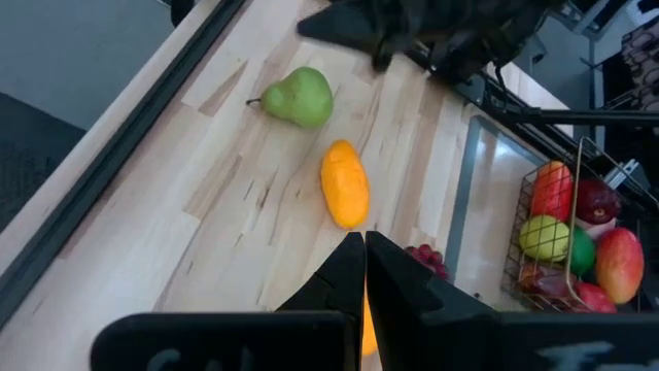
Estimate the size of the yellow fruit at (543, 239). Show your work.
Actual span ≈ 7.0 cm
Edge pixels: (542, 259), (545, 215)
Span in the image = √((545 - 542)² + (259 - 215)²) = 44 px
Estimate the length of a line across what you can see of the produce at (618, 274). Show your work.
Actual span ≈ 12.1 cm
Edge pixels: (616, 303), (623, 228)
Span in the image = √((623 - 616)² + (303 - 228)²) = 75 px
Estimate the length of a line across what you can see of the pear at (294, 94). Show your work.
Actual span ≈ 7.0 cm
Edge pixels: (283, 119), (307, 67)
Span in the image = √((307 - 283)² + (119 - 67)²) = 57 px
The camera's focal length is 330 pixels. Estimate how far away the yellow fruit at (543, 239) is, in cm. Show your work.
Distance = focal length · actual span / span in the image = 330 · 7.0 / 44 = 52.5 cm
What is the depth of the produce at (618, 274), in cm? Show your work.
Distance = focal length · actual span / span in the image = 330 · 12.1 / 75 = 53.2 cm
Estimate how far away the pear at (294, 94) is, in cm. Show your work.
Distance = focal length · actual span / span in the image = 330 · 7.0 / 57 = 40.5 cm
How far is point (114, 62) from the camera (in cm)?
117.2
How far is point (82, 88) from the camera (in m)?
1.104
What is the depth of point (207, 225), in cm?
36.4
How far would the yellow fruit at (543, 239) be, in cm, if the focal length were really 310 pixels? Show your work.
Distance = focal length · actual span / span in the image = 310 · 7.0 / 44 = 49.3 cm
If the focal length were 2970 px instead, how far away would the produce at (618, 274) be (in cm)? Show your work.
Distance = focal length · actual span / span in the image = 2970 · 12.1 / 75 = 479.2 cm
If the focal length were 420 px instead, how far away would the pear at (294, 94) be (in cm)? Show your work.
Distance = focal length · actual span / span in the image = 420 · 7.0 / 57 = 51.6 cm
